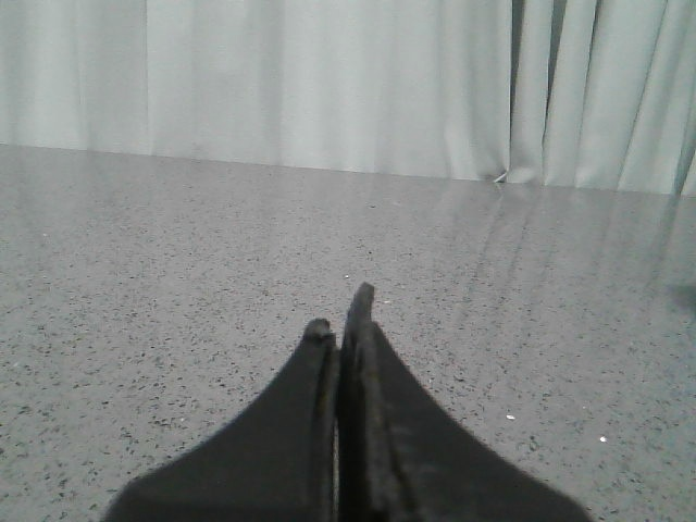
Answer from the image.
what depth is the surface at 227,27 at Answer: Roughly 715 mm.
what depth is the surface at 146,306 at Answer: Roughly 347 mm.
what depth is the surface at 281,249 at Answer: Roughly 464 mm.
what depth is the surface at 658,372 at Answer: Roughly 325 mm.
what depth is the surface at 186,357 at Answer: Roughly 295 mm.
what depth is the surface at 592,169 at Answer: Roughly 817 mm.
